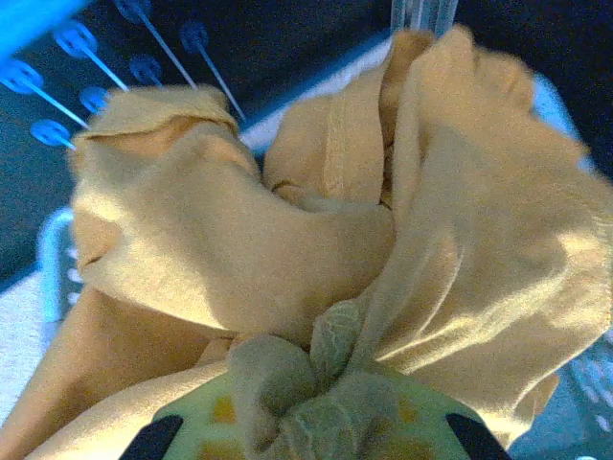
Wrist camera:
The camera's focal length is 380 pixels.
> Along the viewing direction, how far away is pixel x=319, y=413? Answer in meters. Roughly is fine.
roughly 0.06 meters
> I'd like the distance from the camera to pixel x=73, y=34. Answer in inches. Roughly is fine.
roughly 8 inches
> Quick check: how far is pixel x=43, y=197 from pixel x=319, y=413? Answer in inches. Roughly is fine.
roughly 12 inches
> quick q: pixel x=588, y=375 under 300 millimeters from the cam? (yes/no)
yes
